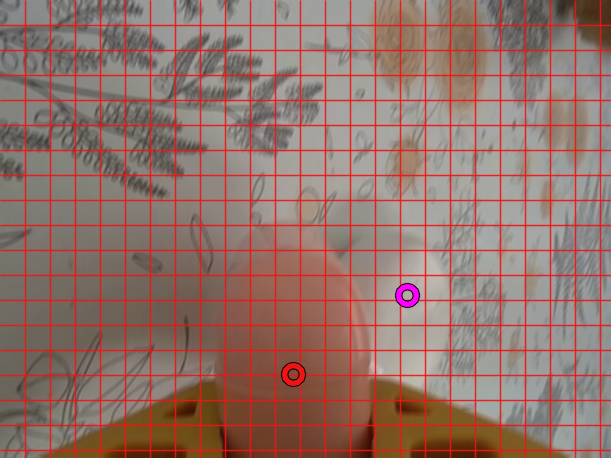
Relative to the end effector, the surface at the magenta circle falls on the right.
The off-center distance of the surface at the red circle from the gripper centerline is 0.1 cm left.
